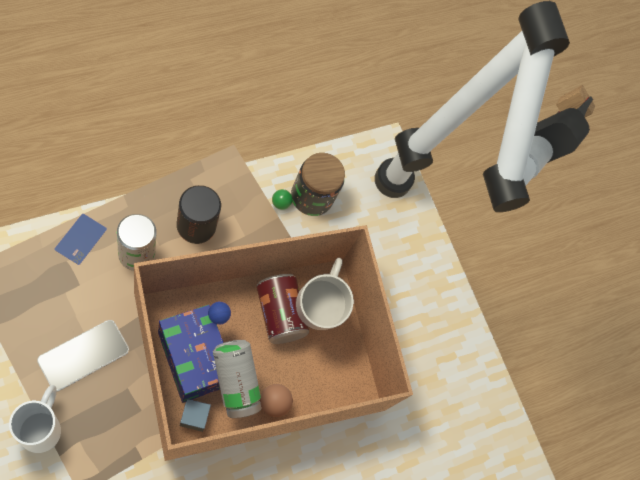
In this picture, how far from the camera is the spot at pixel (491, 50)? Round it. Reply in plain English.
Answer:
The distance from the camera to the spot at pixel (491, 50) comes out to 10 ft.
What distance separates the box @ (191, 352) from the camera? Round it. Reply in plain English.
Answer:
Judging by eye, the box @ (191, 352) is 5 ft from the camera.
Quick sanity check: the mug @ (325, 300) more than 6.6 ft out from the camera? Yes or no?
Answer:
No
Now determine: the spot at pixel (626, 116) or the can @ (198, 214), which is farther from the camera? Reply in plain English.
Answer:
In this photo, of the spot at pixel (626, 116) and the can @ (198, 214), the more distant one is the spot at pixel (626, 116).
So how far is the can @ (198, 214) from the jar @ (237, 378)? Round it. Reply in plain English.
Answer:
The segment joining the can @ (198, 214) and the jar @ (237, 378) has a length of 1 ft.
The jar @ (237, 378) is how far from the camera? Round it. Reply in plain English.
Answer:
Along the camera's viewing axis, the jar @ (237, 378) is 4 ft out.
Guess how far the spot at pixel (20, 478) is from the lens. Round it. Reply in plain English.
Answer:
The camera sees the spot at pixel (20, 478) at a depth of 4 ft.
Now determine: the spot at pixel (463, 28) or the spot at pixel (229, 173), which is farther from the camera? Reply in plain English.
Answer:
Between the spot at pixel (463, 28) and the spot at pixel (229, 173), the one lying at greater depth is the spot at pixel (463, 28).
